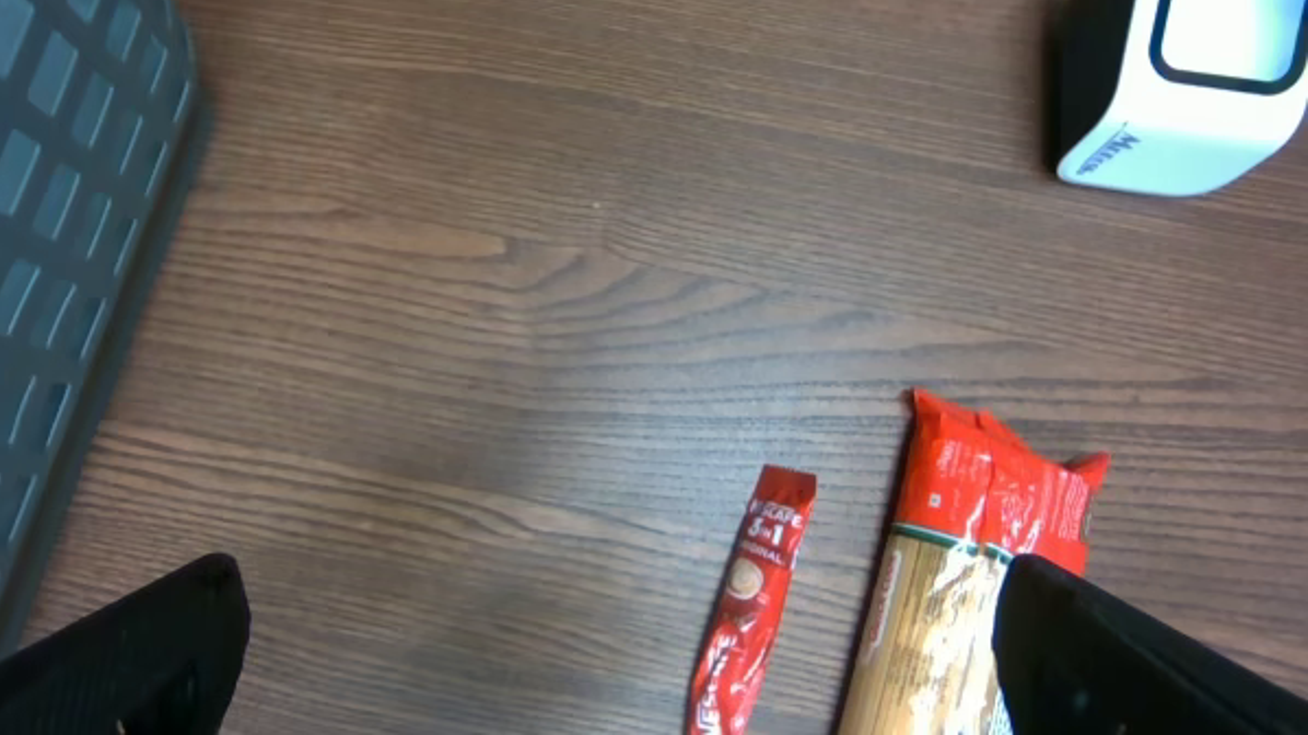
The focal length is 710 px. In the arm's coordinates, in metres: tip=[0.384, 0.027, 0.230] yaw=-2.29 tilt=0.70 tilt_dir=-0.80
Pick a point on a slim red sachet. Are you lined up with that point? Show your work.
Slim red sachet: pixel (727, 681)
Where the gripper would land if lowered straight down: (574, 543)
Offset right in the picture ≈ 0.066 m
Offset up in the picture ≈ -0.056 m
Picture right, in the arm's axes = (cos(yaw), sin(yaw)) = (cos(-2.29), sin(-2.29)) = (-0.659, -0.752)
Picture up, in the arm's axes = (-sin(yaw), cos(yaw)) = (0.752, -0.659)
Move = offset right · picture right + offset up · picture up = 0.066 · (-0.659, -0.752) + (-0.056) · (0.752, -0.659) = (-0.086, -0.013) m
Goal = tip + move = (0.384, 0.027) + (-0.086, -0.013) = (0.298, 0.014) m
Length of the move = √((-0.086)² + (-0.013)²) = 0.087 m
Lined up (within 0.02 m)? 0.087 ≥ 0.02, so no
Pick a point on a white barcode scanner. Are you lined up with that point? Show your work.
White barcode scanner: pixel (1184, 88)
Where the gripper would land if lowered straight down: (574, 543)
Offset right in the picture ≈ 0.273 m
Offset up in the picture ≈ 0.203 m
Picture right, in the arm's axes = (cos(yaw), sin(yaw)) = (cos(-2.29), sin(-2.29)) = (-0.659, -0.752)
Picture up, in the arm's axes = (-sin(yaw), cos(yaw)) = (0.752, -0.659)
Move = offset right · picture right + offset up · picture up = 0.273 · (-0.659, -0.752) + 0.203 · (0.752, -0.659) = (-0.027, -0.339) m
Goal = tip + move = (0.384, 0.027) + (-0.027, -0.339) = (0.357, -0.312) m
Length of the move = √((-0.027)² + (-0.339)²) = 0.340 m
Lined up (within 0.02 m)? 0.340 ≥ 0.02, so no
